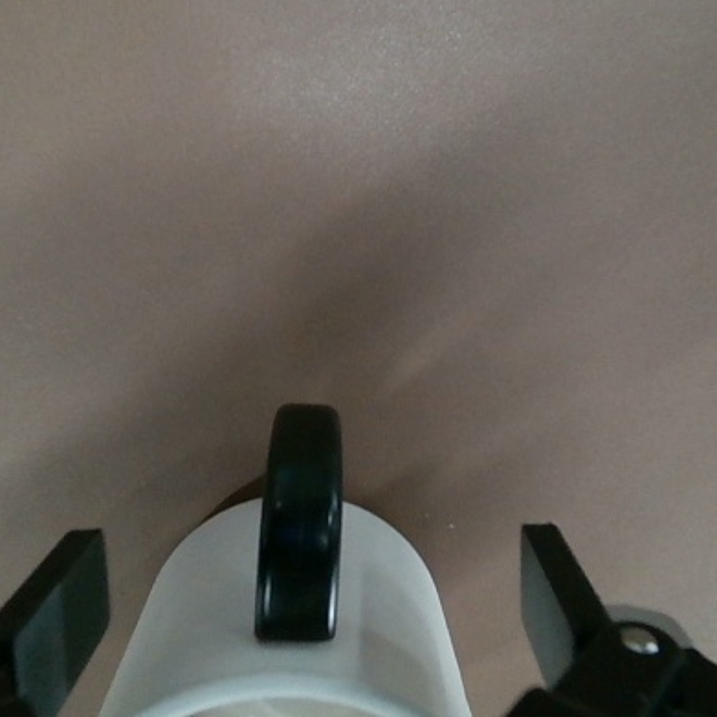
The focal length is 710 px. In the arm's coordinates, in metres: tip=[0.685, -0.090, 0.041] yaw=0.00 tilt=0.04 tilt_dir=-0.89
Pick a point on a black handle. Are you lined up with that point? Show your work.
Black handle: at (303, 516)
Going straight down, the gripper lands at: (315, 538)
Offset right in the picture ≈ -0.002 m
Offset up in the picture ≈ 0.014 m
Picture right, in the arm's axes = (cos(yaw), sin(yaw)) = (cos(0.00), sin(0.00)) = (1.000, 0.000)
Picture up, in the arm's axes = (-sin(yaw), cos(yaw)) = (0.000, 1.000)
Move = offset right × picture right + offset up × picture up = -0.002 × (1.000, 0.000) + 0.014 × (0.000, 1.000) = (-0.002, 0.014) m
New position = tip + move = (0.685, -0.090) + (-0.002, 0.014) = (0.683, -0.076) m
Distance to move = √((-0.002)² + 0.014²) = 0.014 m
Lined up (within 0.02 m)? 0.014 < 0.02, so yes
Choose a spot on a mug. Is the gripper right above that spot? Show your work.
Mug: at (211, 609)
Going straight down, the gripper lands at: (315, 538)
Offset right in the picture ≈ -0.023 m
Offset up in the picture ≈ -0.014 m
Picture right, in the arm's axes = (cos(yaw), sin(yaw)) = (cos(0.00), sin(0.00)) = (1.000, 0.000)
Picture up, in the arm's axes = (-sin(yaw), cos(yaw)) = (0.000, 1.000)
Move = offset right × picture right + offset up × picture up = -0.023 × (1.000, 0.000) + (-0.014) × (0.000, 1.000) = (-0.023, -0.014) m
New position = tip + move = (0.685, -0.090) + (-0.023, -0.014) = (0.662, -0.104) m
Distance to move = √((-0.023)² + (-0.014)²) = 0.027 m
Lined up (within 0.02 m)? 0.027 ≥ 0.02, so no
